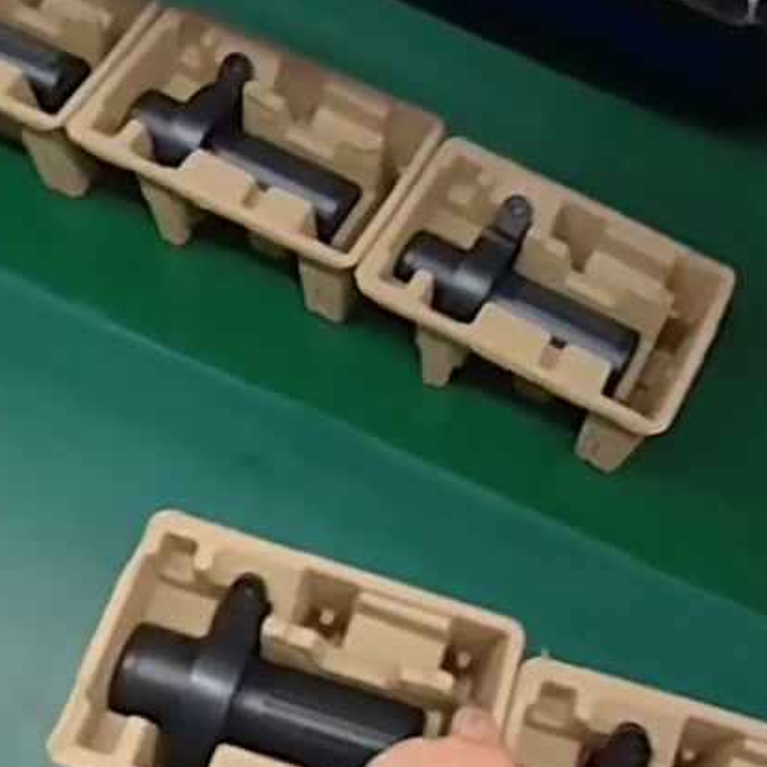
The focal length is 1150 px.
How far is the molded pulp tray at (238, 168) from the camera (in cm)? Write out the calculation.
Edges: (92, 89), (377, 228)
Real size ≈ 23.5 cm
Size in the image = √((377 − 92)² + (228 − 89)²) = 317 px
Distance = focal length × real size / size in the image = 1150 × 23.5 / 317 = 85.3 cm
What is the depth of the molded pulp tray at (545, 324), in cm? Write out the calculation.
Edges: (379, 228), (693, 385)
Real size ≈ 25.1 cm
Size in the image = √((693 − 379)² + (385 − 228)²) = 351 px
Distance = focal length × real size / size in the image = 1150 × 25.1 / 351 = 82.2 cm
